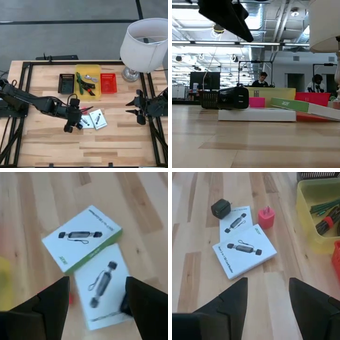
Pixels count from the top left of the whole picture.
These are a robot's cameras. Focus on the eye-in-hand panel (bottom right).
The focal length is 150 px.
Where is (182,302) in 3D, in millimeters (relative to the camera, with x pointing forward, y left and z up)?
(297, 146, -93)

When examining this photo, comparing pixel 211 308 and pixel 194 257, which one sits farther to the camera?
pixel 194 257

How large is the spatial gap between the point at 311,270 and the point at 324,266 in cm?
3.1

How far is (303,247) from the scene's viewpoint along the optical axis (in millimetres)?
360

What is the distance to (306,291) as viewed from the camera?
0.081 meters

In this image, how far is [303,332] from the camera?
0.276ft

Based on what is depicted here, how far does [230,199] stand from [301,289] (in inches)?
16.76

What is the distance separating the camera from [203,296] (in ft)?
0.993

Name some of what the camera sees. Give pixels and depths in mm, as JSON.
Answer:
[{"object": "pink cube", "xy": [266, 217], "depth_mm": 360}, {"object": "black cube", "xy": [220, 207], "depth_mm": 366}]

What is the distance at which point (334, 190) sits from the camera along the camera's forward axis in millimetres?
410

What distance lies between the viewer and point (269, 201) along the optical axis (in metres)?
0.447

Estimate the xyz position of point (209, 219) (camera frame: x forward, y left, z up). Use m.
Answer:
(0.413, 0.128, 0.100)

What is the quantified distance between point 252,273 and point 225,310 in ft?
0.879

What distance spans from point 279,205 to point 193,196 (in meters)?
0.264

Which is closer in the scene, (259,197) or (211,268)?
(211,268)

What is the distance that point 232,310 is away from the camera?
6.3 cm

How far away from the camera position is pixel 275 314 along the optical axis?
28.4cm

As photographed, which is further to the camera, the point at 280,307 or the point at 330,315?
the point at 280,307
